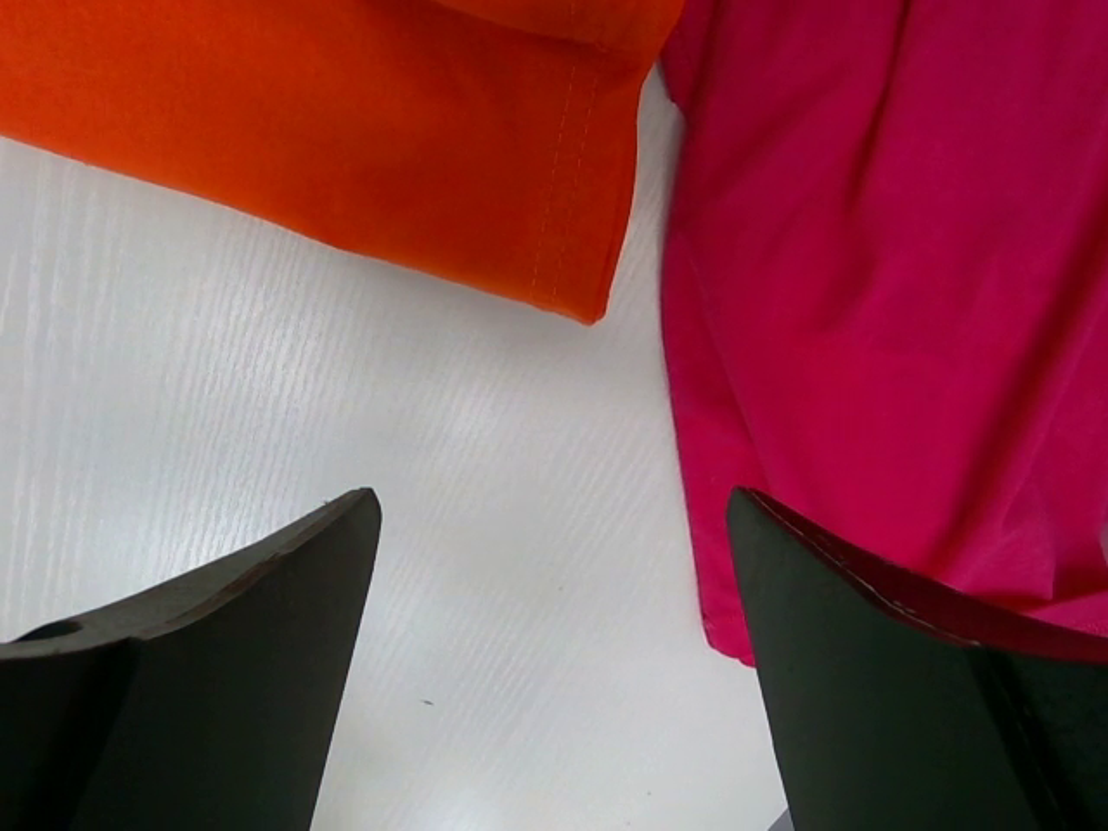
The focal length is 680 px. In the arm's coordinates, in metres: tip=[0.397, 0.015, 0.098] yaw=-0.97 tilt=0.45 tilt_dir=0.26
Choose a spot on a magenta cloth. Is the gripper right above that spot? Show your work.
Magenta cloth: pixel (887, 276)
Where the gripper would land: (511, 364)
Gap right in the image ~ 0.115 m
Gap up in the image ~ 0.030 m
Image right, in the arm's axes = (cos(yaw), sin(yaw)) = (cos(-0.97), sin(-0.97)) = (0.565, -0.825)
Image up, in the arm's axes = (-sin(yaw), cos(yaw)) = (0.825, 0.565)
Move = gap right * image right + gap up * image up = 0.115 * (0.565, -0.825) + 0.030 * (0.825, 0.565) = (0.090, -0.078) m
New position = tip + move = (0.397, 0.015) + (0.090, -0.078) = (0.487, -0.063) m
Length of the move = sqrt(0.090**2 + (-0.078)**2) = 0.119 m
Lined up (within 0.02 m)? 0.119 >= 0.02, so no
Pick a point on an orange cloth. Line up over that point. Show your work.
Orange cloth: pixel (447, 139)
Where the gripper would land: (511, 364)
Gap right in the image ~ -0.016 m
Gap up in the image ~ 0.070 m
Image right, in the arm's axes = (cos(yaw), sin(yaw)) = (cos(-0.97), sin(-0.97)) = (0.565, -0.825)
Image up, in the arm's axes = (-sin(yaw), cos(yaw)) = (0.825, 0.565)
Move = gap right * image right + gap up * image up = -0.016 * (0.565, -0.825) + 0.070 * (0.825, 0.565) = (0.049, 0.053) m
New position = tip + move = (0.397, 0.015) + (0.049, 0.053) = (0.446, 0.068) m
Length of the move = sqrt(0.049**2 + 0.053**2) = 0.072 m
Lined up before the move (within 0.02 m)? 0.072 >= 0.02, so no
